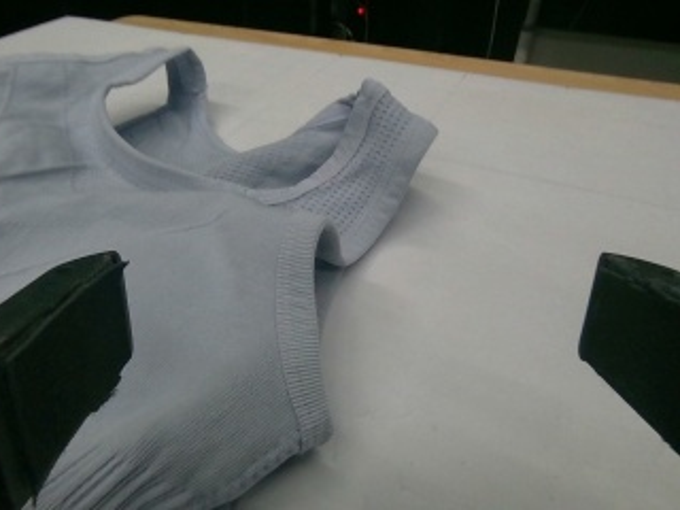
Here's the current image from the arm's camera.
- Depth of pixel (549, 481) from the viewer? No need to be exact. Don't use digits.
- six inches
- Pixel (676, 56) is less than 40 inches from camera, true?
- no
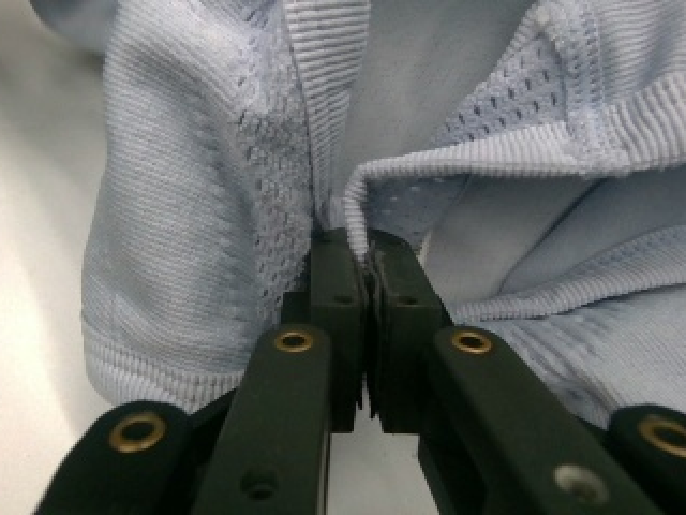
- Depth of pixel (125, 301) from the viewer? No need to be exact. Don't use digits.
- four inches
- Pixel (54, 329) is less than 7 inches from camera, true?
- yes
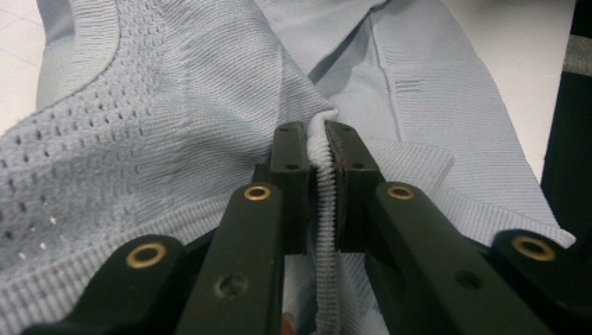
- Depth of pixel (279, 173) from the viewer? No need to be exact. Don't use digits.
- three inches
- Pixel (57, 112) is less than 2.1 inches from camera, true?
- no
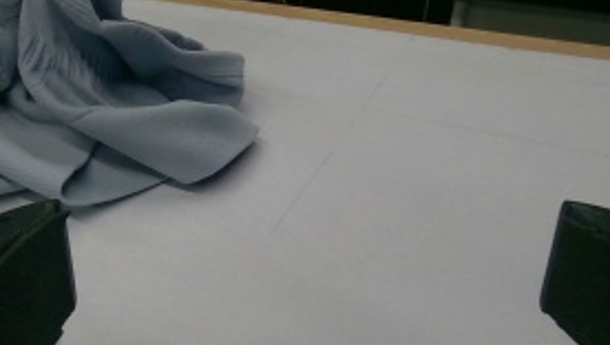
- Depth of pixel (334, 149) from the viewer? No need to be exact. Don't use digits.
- eleven inches
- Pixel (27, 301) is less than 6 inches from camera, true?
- yes
